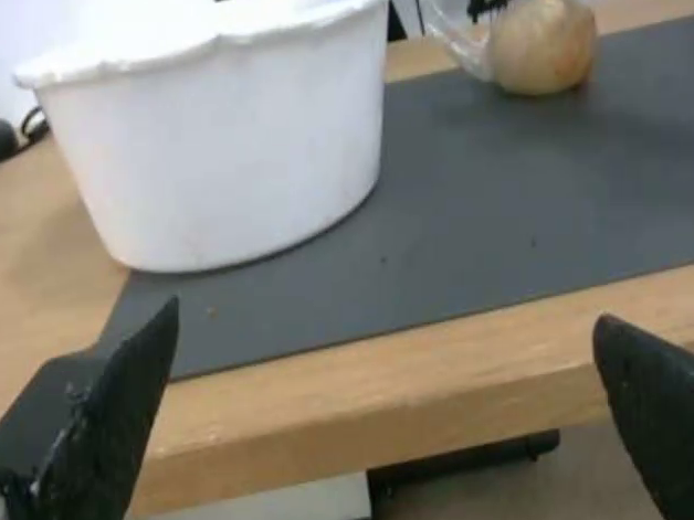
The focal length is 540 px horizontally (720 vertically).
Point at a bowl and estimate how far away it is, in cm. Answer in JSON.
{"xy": [221, 133], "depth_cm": 26.5}
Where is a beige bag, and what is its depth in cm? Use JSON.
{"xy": [540, 41], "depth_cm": 42.9}
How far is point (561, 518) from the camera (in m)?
1.11
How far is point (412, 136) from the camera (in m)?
0.42
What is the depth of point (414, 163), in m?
0.38
